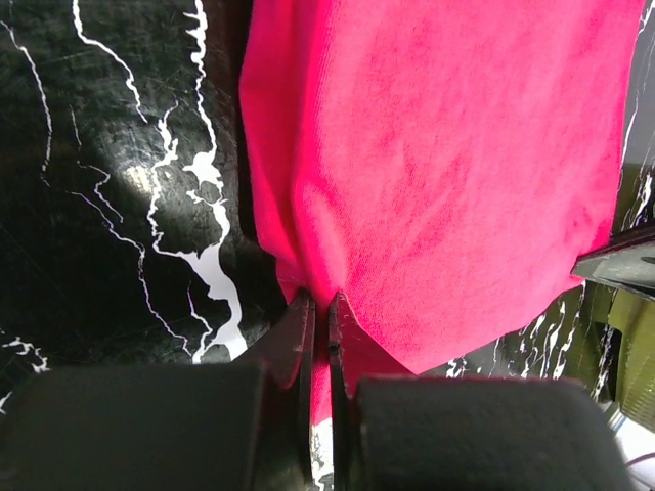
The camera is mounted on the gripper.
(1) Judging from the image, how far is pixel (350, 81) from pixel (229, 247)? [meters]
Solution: Around 0.065 m, point to point.
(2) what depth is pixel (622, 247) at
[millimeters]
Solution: I'd estimate 224 mm.
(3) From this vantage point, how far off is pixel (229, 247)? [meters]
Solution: Roughly 0.128 m.
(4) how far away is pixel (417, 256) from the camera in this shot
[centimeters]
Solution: Estimated at 16.2 cm.
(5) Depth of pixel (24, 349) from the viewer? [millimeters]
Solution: Around 101 mm.
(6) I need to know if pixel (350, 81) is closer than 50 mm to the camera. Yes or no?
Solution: No
